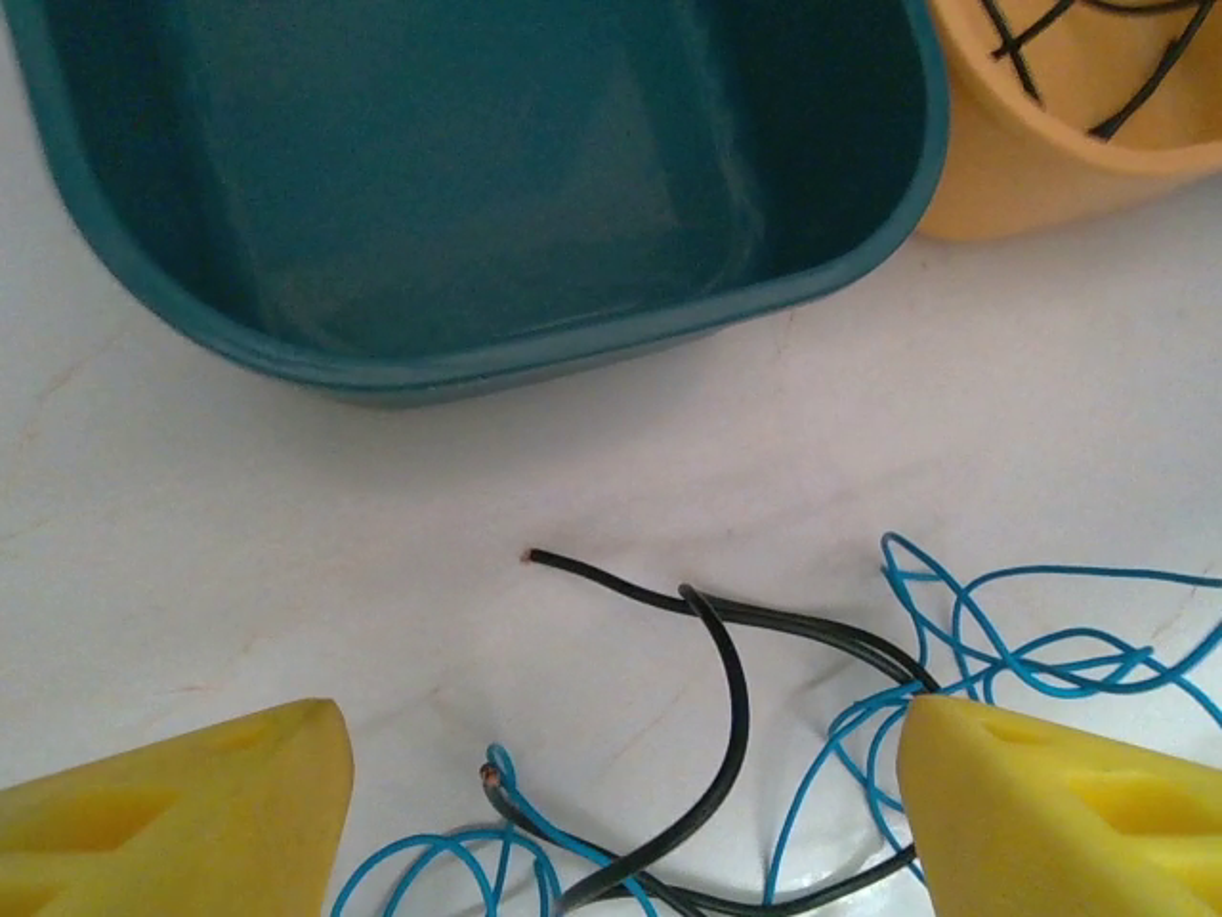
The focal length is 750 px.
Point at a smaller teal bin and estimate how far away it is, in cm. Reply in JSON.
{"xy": [392, 201], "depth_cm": 18.5}
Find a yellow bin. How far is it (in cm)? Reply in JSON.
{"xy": [1028, 170], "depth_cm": 17.1}
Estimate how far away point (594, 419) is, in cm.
19.1
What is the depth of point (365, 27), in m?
0.19
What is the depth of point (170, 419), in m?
0.17
